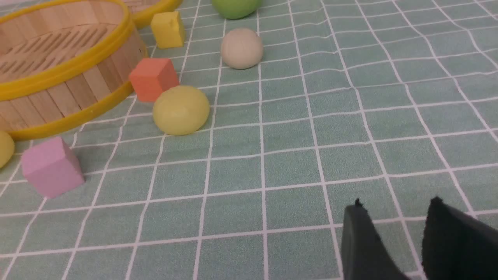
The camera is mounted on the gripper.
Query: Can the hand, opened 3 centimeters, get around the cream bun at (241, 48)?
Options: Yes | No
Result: No
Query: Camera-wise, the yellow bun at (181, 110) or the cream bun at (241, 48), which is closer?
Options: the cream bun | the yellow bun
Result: the yellow bun
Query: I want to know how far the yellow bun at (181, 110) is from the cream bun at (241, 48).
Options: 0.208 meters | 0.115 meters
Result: 0.115 meters
